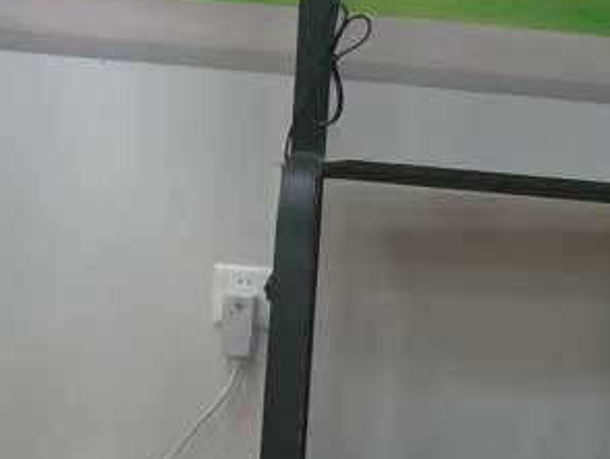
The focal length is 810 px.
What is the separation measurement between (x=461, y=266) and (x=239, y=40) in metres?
0.417

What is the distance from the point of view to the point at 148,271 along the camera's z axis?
1.157m

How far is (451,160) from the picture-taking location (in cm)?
109.8

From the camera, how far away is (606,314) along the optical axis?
3.596 feet

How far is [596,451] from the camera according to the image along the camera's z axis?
1.111 meters

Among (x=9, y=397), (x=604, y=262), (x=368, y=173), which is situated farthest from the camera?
(x=9, y=397)

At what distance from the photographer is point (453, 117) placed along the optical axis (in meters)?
1.100

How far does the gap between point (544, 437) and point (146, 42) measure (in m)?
0.764

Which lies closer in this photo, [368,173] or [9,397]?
[368,173]

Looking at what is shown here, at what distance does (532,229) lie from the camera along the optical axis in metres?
1.097

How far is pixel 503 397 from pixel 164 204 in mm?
539

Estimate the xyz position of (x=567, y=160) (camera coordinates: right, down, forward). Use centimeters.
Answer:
(35.6, -9.4, 108.7)

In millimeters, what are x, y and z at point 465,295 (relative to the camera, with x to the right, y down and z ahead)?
(224, 92, 1114)

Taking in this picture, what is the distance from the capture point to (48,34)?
114.5 cm

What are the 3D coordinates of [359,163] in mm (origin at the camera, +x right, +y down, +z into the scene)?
(56, -64, 815)

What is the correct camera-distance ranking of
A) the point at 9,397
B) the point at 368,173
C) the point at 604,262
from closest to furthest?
the point at 368,173 → the point at 604,262 → the point at 9,397

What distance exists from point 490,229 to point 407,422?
0.981ft

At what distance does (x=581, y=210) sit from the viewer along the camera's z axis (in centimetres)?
108.7

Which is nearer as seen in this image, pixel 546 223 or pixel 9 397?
pixel 546 223

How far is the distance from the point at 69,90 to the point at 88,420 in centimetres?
45.3

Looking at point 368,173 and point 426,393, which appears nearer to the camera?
point 368,173

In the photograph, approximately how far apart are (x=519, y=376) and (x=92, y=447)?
2.041 feet

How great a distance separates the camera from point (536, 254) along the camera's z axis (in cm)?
109.9
